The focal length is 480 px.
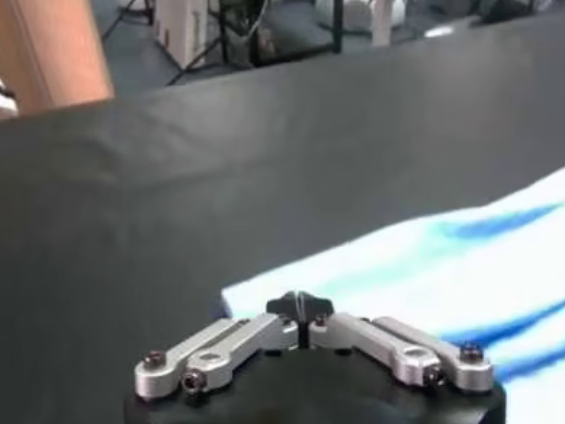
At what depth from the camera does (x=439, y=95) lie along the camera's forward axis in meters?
0.523

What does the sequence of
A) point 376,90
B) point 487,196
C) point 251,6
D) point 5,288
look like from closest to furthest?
1. point 5,288
2. point 487,196
3. point 376,90
4. point 251,6

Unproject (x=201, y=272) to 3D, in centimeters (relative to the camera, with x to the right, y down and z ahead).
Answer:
(-5.7, 4.2, 33.5)

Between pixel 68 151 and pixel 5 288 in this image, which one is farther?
pixel 68 151

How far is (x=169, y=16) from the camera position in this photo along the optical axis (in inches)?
104.38

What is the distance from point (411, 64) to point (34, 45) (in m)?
1.543

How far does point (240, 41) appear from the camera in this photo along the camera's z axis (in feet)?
7.538

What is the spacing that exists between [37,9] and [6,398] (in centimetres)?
154.9

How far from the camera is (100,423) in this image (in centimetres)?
25.6

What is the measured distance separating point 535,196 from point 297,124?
0.239m

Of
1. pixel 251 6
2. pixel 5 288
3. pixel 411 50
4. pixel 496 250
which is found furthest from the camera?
pixel 251 6

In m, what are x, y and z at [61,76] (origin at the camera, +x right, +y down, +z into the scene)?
(-0.757, -0.465, 1.603)

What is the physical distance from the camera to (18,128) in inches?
19.56

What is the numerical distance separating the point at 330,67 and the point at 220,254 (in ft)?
1.096

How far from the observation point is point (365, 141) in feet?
1.494

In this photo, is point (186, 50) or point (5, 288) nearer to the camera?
point (5, 288)

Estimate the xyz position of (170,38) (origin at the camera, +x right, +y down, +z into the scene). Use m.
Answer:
(-0.652, -1.011, 2.728)

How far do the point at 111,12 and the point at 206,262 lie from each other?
3687mm

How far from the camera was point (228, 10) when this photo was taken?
7.416ft

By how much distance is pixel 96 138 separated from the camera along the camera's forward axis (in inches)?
18.76

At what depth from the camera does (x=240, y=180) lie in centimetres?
41.5

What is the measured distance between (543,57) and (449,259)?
44.0 centimetres
